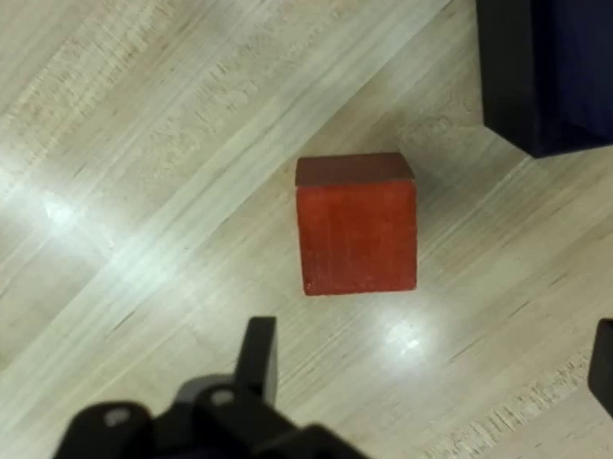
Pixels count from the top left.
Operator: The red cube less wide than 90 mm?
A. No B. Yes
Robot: B. Yes
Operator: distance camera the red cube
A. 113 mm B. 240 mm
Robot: B. 240 mm
